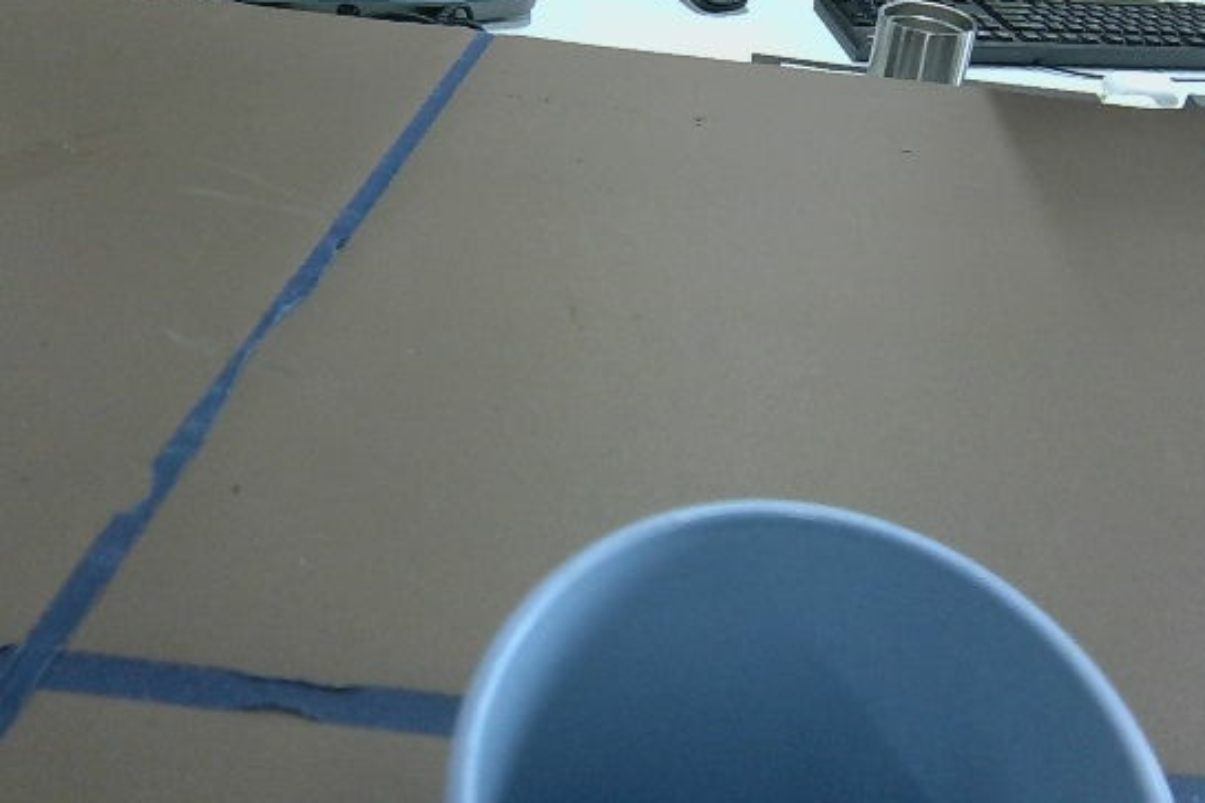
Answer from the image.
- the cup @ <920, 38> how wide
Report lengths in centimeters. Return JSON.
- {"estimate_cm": 5.4}
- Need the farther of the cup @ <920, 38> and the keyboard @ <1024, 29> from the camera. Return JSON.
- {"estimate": "keyboard"}
